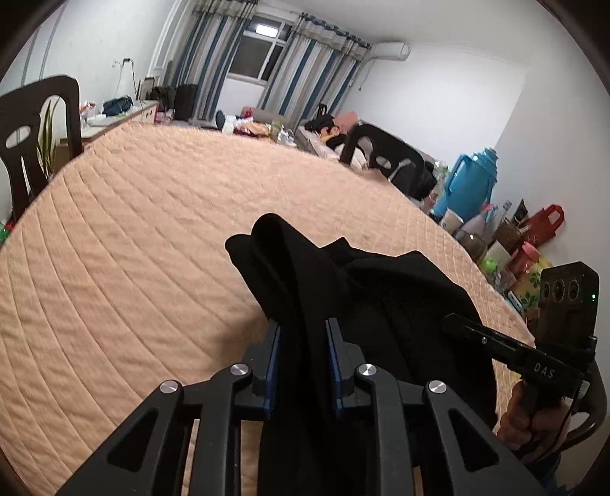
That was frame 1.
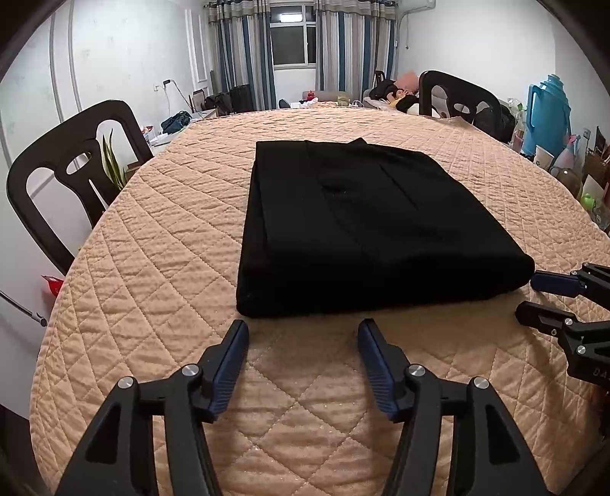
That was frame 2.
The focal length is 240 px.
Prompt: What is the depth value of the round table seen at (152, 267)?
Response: 16.1 centimeters

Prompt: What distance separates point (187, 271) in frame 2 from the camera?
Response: 15.8 centimeters

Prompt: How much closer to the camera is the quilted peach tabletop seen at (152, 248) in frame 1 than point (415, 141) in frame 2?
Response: 14.6 centimeters

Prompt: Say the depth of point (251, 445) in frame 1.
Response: 11.6 centimeters

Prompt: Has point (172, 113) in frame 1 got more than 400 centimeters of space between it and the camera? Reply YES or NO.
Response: NO

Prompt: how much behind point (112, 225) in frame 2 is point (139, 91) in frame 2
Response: 105.2 centimeters

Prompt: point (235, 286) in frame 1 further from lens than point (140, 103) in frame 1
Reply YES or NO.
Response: NO

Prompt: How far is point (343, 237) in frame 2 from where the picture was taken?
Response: 12.4 centimeters

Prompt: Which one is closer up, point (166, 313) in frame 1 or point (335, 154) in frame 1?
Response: Point (166, 313) in frame 1

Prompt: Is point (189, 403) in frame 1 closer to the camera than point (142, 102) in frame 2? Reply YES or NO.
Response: YES

